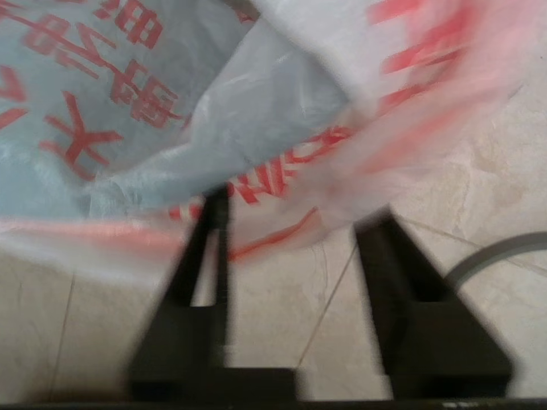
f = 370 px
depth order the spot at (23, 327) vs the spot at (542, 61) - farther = the spot at (23, 327)
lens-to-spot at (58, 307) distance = 425 millimetres
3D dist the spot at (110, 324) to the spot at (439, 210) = 402 millimetres
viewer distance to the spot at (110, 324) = 427 millimetres
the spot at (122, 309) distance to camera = 420 millimetres
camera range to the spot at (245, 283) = 398 millimetres
